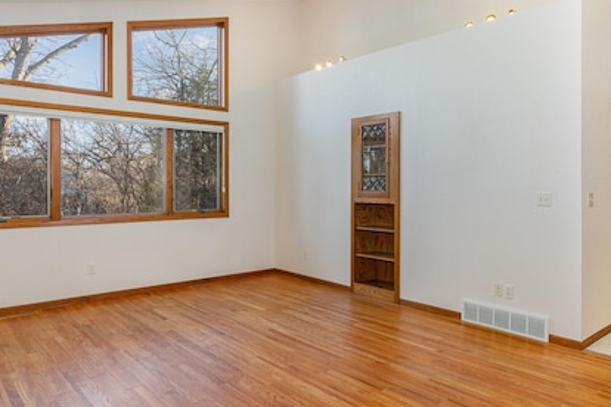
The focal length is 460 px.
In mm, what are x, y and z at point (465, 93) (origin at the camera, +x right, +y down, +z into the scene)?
(1470, -1007, 4112)

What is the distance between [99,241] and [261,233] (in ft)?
6.76

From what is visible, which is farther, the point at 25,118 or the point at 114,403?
the point at 25,118

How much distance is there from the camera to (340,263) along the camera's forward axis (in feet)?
18.4

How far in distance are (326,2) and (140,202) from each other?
139 inches

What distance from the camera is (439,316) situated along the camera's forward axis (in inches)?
172

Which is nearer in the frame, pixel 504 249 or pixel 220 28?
pixel 504 249

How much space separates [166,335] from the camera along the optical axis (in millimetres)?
4032

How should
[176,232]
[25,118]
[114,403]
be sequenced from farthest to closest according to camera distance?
1. [176,232]
2. [25,118]
3. [114,403]

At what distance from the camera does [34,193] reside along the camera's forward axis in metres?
4.97

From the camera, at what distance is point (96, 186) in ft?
17.5

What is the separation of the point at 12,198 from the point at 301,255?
3.23m

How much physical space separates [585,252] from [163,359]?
327cm

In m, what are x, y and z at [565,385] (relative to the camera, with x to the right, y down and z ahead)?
(1.63, 1.14, 2.81)

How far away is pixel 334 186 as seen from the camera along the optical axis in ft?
18.5

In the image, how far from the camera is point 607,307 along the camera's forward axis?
12.4 ft

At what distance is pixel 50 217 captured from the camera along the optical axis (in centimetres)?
504

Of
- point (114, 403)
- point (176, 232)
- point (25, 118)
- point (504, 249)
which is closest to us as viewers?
point (114, 403)

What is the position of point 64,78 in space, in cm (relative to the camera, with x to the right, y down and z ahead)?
(-252, -132, 508)

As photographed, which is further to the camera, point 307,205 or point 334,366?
point 307,205

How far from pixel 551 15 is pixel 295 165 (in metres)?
3.58

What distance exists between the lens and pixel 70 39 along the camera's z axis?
16.9ft

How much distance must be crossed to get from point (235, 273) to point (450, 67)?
3809 mm
